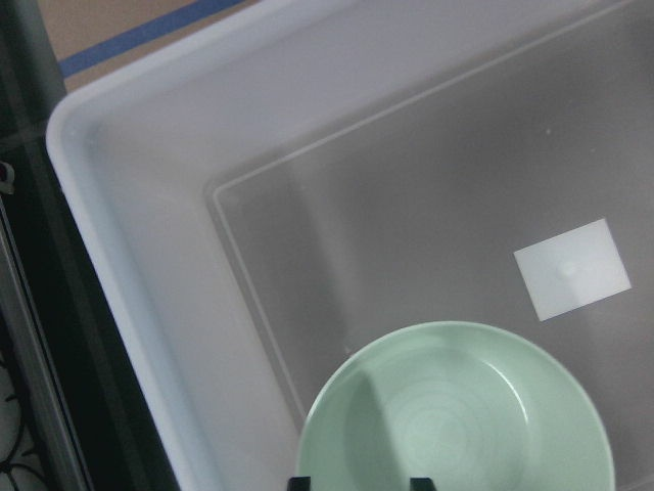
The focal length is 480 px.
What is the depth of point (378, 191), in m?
0.23
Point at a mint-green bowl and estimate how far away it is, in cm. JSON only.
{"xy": [462, 404], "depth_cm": 22.1}
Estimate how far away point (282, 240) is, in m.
0.23
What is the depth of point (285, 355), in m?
0.23
